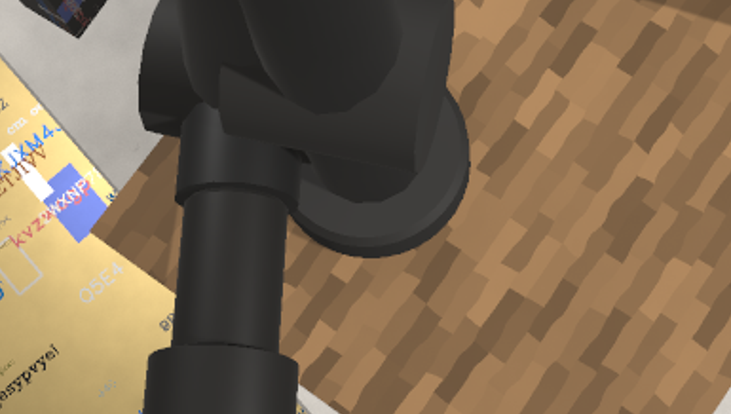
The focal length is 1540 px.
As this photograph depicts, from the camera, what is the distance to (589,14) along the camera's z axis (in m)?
0.85

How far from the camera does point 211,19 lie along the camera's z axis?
0.60 metres

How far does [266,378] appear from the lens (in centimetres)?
71.2

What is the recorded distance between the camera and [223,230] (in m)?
0.74

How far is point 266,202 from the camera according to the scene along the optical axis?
747mm

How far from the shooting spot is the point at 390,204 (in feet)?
2.62
